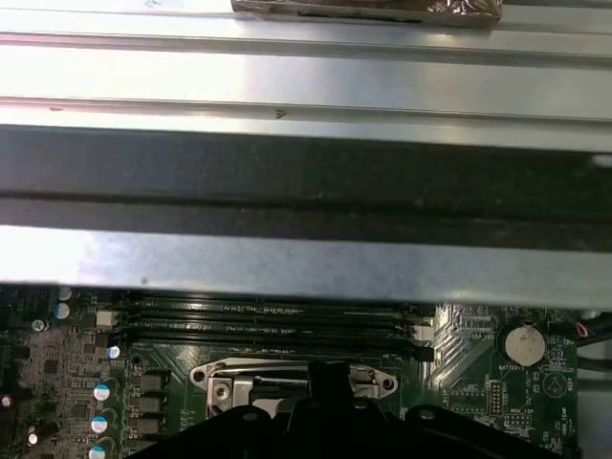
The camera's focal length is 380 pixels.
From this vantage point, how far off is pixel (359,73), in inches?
9.0 inches.

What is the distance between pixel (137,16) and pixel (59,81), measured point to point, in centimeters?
6.1 centimeters.

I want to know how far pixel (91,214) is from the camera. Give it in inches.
1.7 inches.

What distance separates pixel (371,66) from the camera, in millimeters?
228 millimeters.

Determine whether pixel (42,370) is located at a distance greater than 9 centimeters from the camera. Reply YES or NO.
YES.

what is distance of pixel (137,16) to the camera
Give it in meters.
0.227 meters.

